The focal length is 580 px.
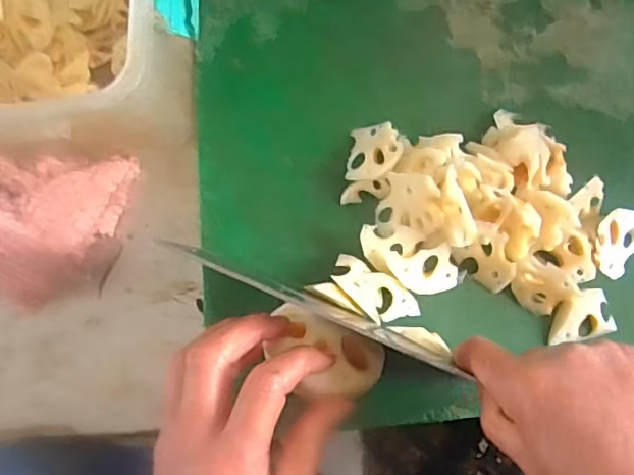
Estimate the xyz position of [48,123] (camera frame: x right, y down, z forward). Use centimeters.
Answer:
(-13.8, -6.1, 36.0)

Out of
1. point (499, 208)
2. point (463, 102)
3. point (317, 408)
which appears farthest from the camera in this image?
point (463, 102)

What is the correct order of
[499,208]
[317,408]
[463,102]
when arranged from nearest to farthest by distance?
[317,408]
[499,208]
[463,102]

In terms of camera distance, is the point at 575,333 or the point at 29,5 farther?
the point at 29,5

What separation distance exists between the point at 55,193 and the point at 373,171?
0.202 meters

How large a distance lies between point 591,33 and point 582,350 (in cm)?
25.6

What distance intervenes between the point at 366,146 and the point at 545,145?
120 mm

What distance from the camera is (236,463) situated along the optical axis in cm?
29.0

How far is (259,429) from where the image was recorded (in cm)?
29.3

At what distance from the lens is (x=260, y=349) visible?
12.88 inches

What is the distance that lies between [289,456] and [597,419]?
0.537ft

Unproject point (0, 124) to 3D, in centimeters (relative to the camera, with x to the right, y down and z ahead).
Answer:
(-15.9, -5.9, 35.7)

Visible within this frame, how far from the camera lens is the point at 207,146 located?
1.405 feet

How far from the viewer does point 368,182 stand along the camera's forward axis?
39.8 centimetres

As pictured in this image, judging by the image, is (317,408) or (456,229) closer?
(317,408)

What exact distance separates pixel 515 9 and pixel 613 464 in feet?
1.058

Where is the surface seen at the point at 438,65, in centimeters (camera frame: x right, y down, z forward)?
(9.0, -12.3, 40.9)

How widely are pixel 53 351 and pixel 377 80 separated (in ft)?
0.940

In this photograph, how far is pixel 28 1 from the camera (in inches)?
16.56

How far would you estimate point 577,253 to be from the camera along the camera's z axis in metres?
0.357

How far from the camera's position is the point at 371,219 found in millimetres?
396

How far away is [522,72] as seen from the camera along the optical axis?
39.7cm

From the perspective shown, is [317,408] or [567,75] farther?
[567,75]
